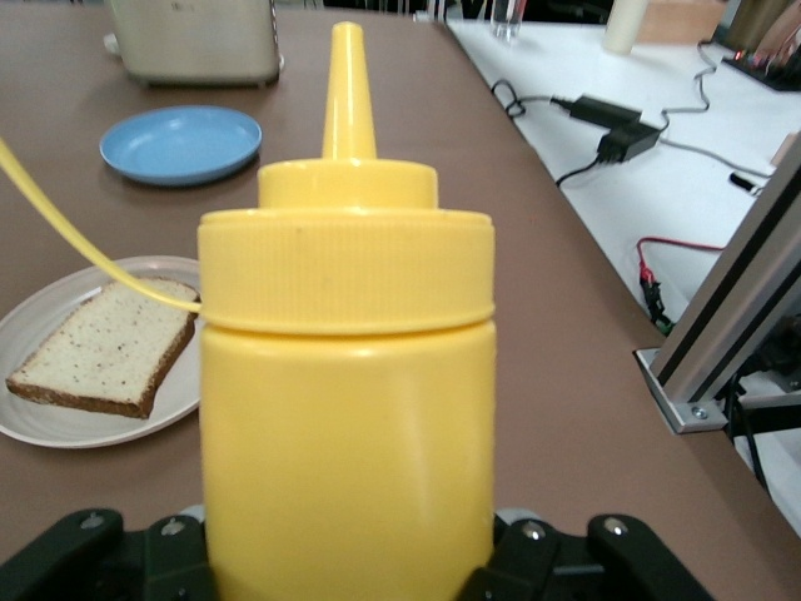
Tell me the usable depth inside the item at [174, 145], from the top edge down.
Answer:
1.9 centimeters
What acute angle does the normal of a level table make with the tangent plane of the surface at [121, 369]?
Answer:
87°
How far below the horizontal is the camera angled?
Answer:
43°
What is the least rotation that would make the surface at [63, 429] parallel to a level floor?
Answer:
22°
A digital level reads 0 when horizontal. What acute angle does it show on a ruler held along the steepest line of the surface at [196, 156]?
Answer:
2°
